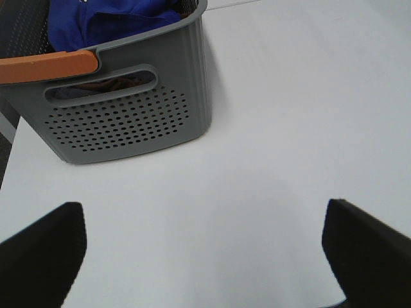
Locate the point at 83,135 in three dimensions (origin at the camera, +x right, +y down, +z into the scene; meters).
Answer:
(-0.152, -0.006, 0.402)

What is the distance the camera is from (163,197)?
1.353 ft

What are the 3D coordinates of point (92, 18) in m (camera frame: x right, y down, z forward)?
(-0.166, -0.181, 0.475)

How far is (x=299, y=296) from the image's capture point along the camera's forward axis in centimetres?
32.4

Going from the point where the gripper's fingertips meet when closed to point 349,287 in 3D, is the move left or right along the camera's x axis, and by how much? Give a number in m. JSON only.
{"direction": "right", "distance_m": 0.047}

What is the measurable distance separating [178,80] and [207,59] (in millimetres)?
235

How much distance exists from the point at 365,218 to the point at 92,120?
336 millimetres

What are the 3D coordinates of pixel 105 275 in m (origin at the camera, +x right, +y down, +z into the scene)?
(-0.110, 0.153, 0.358)

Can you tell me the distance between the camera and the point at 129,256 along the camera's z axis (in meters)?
0.368

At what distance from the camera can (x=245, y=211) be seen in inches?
15.25

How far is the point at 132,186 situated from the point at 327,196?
25.0 centimetres

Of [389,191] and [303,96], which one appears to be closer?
[389,191]

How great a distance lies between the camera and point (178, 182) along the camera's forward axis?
16.65 inches

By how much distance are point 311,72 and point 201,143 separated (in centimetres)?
22.8

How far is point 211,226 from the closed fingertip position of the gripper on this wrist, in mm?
269

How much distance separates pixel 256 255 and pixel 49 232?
29.7 cm

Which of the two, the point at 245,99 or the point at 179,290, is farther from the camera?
the point at 245,99

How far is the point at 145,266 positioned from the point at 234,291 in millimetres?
102

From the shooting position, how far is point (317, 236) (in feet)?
1.180

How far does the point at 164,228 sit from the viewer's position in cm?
38.5

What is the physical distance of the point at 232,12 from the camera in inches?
26.51

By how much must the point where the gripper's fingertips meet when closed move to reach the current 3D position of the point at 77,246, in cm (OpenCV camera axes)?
(-4.5, 0.6, -0.8)

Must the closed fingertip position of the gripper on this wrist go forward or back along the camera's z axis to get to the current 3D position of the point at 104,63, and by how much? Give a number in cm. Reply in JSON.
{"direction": "forward", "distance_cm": 19.3}

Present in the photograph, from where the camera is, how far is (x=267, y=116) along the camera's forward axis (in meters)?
0.481

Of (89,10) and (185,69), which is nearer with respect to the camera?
(185,69)
